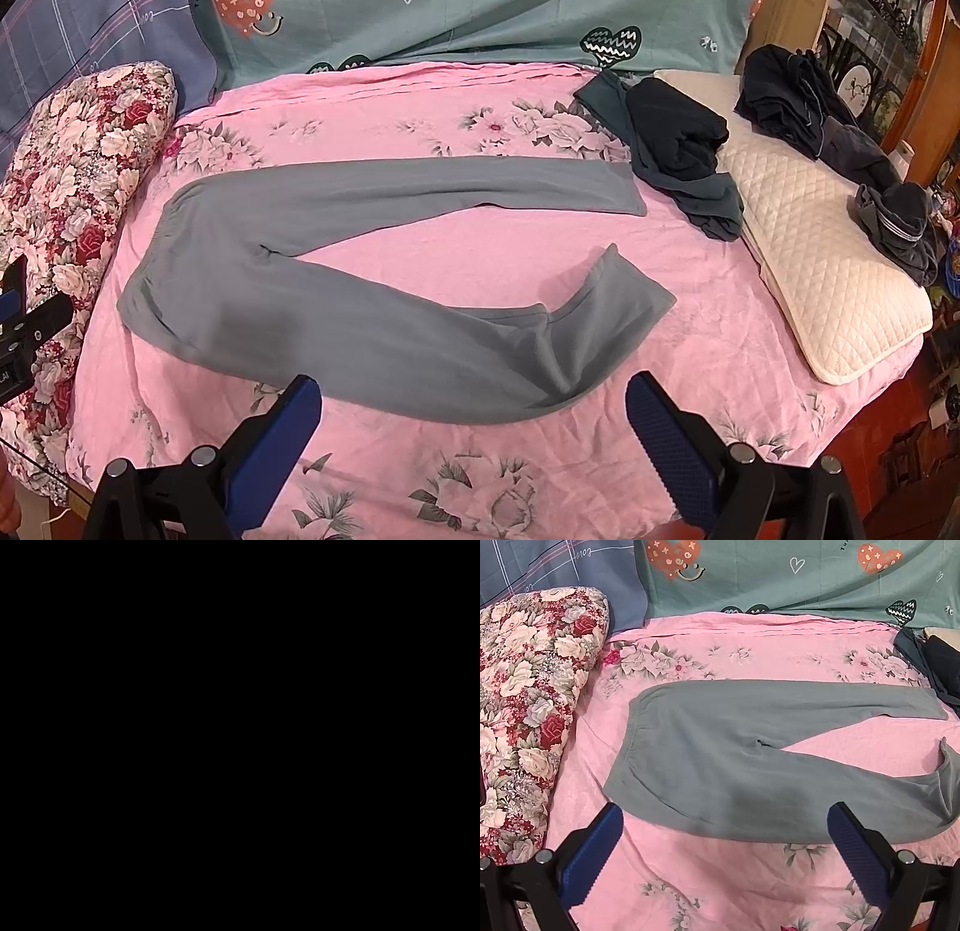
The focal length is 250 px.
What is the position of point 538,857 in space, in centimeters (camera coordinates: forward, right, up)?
(6.2, -6.3, -4.3)

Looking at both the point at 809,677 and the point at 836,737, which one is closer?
the point at 836,737

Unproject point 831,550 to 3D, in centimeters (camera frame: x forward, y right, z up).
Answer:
(49.7, 30.2, 50.6)

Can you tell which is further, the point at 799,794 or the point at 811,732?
the point at 811,732

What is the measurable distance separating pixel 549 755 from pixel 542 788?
0.061m

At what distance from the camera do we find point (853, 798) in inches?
13.14

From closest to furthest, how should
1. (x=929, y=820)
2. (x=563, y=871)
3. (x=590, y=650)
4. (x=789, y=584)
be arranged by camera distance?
(x=563, y=871) → (x=929, y=820) → (x=590, y=650) → (x=789, y=584)

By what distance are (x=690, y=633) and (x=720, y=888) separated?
0.578 metres

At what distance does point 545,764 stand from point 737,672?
42.1 centimetres

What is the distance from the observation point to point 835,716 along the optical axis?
0.442 m

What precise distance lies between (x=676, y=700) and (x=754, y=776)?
207mm

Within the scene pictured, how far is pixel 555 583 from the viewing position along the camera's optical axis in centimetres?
52.6

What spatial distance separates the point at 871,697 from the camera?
0.465m

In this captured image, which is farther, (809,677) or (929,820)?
(809,677)

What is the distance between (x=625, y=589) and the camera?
22.41 inches

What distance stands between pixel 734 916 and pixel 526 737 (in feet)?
1.348

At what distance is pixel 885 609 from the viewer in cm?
60.5

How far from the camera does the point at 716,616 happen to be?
1.974ft

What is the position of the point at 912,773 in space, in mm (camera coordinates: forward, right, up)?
(350, 346, -70)

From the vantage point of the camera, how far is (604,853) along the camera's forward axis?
9.0 cm

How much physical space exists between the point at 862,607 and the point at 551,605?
879 mm

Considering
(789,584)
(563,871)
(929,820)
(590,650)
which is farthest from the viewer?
(789,584)

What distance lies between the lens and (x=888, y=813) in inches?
12.16
